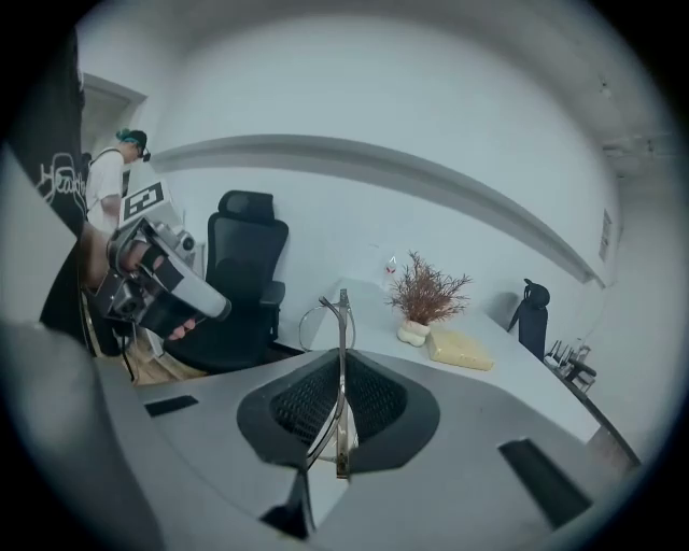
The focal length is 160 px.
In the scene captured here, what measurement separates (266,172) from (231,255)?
0.558 m

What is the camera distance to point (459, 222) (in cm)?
84.9

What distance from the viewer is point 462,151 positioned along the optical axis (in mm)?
616

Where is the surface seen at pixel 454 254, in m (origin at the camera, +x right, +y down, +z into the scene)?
(0.691, -0.107, 0.903)

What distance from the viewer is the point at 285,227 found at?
926 millimetres

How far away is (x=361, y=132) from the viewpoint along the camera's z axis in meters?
0.651

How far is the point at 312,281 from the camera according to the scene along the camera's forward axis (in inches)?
40.78

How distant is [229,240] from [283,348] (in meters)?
0.923

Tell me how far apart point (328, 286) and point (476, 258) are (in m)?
0.991

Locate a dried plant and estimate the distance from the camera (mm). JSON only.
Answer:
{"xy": [425, 293], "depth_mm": 426}

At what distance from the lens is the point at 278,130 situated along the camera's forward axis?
2.200 ft

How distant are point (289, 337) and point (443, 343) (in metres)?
1.099

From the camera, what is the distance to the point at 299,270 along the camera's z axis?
1023 millimetres

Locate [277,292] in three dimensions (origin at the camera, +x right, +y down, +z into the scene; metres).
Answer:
(-0.291, 0.090, 0.670)

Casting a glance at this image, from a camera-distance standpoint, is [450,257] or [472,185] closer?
[472,185]

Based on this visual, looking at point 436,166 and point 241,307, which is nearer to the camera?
point 436,166

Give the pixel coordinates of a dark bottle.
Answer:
(526, 313)

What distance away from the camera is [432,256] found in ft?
3.025
